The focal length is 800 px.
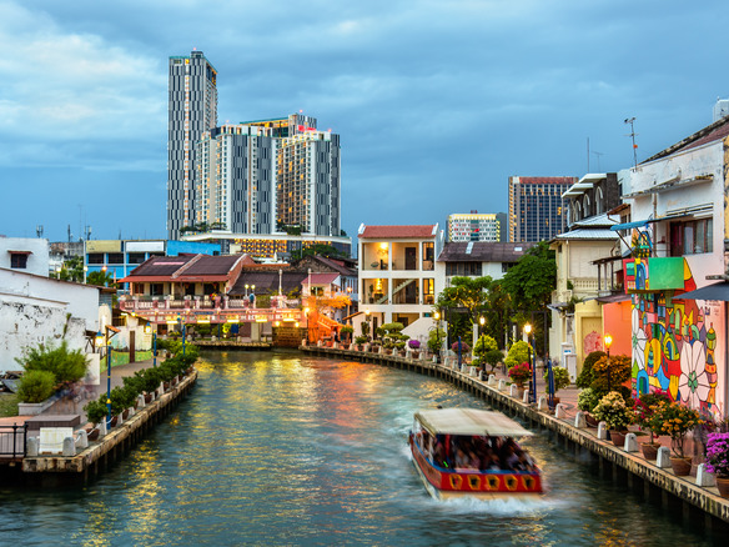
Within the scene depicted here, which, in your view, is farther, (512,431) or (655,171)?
(655,171)

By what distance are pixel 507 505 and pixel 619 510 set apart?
343 cm

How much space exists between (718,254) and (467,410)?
10.4m

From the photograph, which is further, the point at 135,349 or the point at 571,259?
the point at 135,349

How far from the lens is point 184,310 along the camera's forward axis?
242 ft

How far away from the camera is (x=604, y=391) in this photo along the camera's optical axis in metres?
34.1

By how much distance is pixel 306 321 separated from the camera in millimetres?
79581

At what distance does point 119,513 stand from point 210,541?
4078 millimetres

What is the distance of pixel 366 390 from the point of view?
5350 centimetres

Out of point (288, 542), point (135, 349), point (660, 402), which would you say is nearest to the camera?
point (288, 542)

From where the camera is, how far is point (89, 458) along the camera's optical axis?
89.9 ft

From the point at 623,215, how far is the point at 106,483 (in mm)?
31266

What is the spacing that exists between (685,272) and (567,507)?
11.2 metres

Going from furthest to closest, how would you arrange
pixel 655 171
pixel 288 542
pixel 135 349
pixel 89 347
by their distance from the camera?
pixel 135 349 > pixel 89 347 > pixel 655 171 > pixel 288 542

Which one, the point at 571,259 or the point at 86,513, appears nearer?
the point at 86,513

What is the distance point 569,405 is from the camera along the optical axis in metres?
38.7

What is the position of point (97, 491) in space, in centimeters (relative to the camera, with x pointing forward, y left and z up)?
(2642, 879, -719)

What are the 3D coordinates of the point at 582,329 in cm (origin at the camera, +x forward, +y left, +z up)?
(4668, -1272, -325)

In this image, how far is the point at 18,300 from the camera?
41.1 m

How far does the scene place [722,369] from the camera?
91.2 ft

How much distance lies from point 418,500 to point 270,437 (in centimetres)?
1254

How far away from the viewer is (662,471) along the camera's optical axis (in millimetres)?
23753

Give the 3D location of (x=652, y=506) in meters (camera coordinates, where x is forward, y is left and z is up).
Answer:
(23.88, -8.60, -6.96)
